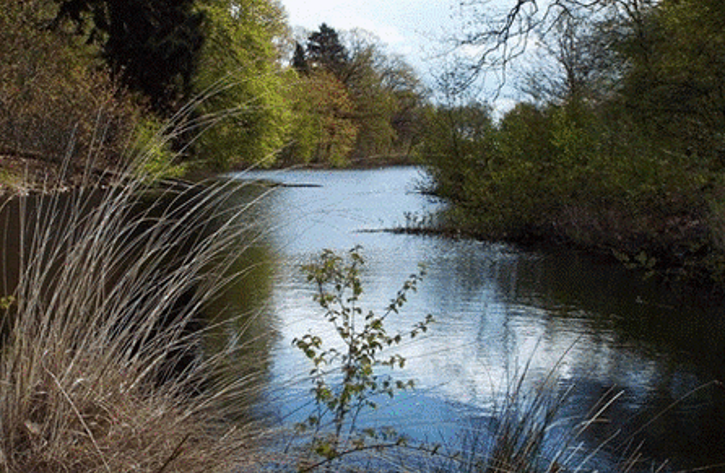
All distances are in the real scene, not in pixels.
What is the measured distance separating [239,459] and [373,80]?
58217mm

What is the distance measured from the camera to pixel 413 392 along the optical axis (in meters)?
7.20

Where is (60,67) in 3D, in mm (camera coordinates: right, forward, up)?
(-4714, 14980, 2642)

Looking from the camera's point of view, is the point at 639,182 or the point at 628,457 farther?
the point at 639,182

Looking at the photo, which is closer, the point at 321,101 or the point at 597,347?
the point at 597,347

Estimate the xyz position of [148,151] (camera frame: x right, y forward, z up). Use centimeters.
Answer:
(-74, 332, 29)

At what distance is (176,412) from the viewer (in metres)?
3.33

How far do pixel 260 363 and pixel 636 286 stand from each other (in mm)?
8447

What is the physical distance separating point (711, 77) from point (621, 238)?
3.02 meters

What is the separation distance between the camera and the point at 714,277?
12137mm

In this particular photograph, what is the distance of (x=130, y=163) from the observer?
11.3ft

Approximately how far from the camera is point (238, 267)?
1340 cm

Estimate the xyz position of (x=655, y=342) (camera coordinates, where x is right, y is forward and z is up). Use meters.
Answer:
(2.94, 9.68, -1.06)

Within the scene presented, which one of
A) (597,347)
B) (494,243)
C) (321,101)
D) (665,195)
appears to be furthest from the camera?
(321,101)

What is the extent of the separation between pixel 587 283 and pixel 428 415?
7.36 m

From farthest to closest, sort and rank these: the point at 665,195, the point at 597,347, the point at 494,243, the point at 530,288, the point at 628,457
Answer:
the point at 494,243, the point at 665,195, the point at 530,288, the point at 597,347, the point at 628,457

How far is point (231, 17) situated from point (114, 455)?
31701mm

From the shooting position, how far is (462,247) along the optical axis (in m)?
17.3

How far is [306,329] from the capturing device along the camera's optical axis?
9232 mm

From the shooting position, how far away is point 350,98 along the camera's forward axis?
2270 inches

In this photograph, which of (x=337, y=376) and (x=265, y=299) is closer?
(x=337, y=376)

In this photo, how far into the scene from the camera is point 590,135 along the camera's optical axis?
18.7 meters

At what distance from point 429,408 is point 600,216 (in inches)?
426
